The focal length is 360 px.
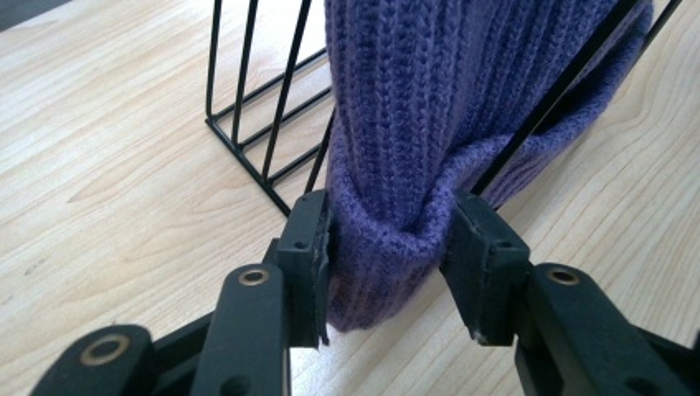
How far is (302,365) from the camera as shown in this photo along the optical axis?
16.3 cm

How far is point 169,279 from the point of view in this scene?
18.2 centimetres

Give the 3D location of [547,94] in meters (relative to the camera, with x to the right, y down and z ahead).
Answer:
(0.048, -0.025, 0.088)

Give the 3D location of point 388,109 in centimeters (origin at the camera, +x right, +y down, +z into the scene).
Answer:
(0.7, -1.7, 6.7)

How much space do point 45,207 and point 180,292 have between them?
10.1cm

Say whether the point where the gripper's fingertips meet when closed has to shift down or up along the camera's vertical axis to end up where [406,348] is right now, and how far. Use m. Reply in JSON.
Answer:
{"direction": "down", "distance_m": 0.062}

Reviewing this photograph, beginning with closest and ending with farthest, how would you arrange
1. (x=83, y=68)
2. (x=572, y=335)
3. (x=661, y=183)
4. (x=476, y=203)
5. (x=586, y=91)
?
(x=572, y=335)
(x=476, y=203)
(x=586, y=91)
(x=661, y=183)
(x=83, y=68)

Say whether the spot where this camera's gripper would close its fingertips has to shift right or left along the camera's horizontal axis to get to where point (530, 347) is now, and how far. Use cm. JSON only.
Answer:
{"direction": "right", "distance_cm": 2.2}

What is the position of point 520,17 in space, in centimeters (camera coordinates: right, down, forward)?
(3.9, -4.2, 8.2)

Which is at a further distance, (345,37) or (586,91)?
(586,91)

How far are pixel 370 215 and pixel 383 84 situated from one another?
0.027m

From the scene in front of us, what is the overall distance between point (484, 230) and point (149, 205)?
0.630 ft

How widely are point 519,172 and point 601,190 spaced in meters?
0.129

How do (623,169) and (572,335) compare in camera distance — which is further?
(623,169)

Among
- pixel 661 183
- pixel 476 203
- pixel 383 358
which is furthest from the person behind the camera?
pixel 661 183

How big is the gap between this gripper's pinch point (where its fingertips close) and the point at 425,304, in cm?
8.0

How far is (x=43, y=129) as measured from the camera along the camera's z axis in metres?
0.229

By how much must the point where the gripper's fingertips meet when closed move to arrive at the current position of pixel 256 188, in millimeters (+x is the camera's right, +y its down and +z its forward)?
(-63, -13, 92)

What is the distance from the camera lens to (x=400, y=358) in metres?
0.163

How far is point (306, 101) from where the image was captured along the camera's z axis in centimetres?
23.5

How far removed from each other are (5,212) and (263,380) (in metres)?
0.242

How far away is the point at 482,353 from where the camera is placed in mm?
163

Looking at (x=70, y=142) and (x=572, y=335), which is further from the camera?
(x=70, y=142)

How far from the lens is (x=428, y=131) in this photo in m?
0.072

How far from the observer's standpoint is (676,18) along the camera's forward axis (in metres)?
0.263

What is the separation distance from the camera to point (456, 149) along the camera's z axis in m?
0.091

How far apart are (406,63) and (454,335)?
0.142 metres
